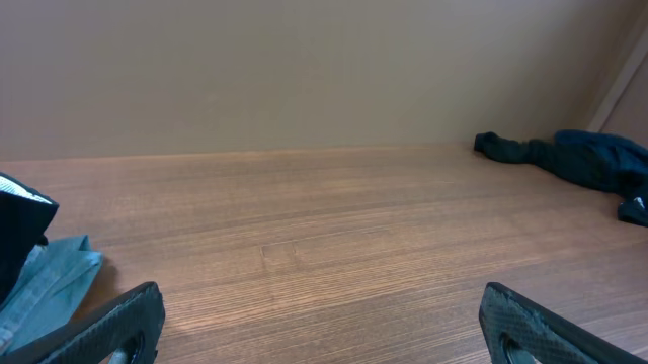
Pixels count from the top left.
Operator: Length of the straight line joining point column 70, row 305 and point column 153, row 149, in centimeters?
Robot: Approximately 34.2 centimeters.
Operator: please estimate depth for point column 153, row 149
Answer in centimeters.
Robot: Approximately 56.4 centimeters.
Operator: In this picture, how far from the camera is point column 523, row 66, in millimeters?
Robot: Approximately 728 millimeters.
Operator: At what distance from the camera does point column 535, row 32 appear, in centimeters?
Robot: Approximately 69.1 centimeters.
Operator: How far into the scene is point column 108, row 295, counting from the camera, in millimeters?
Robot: Approximately 302 millimeters.
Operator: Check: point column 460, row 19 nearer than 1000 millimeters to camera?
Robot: Yep.
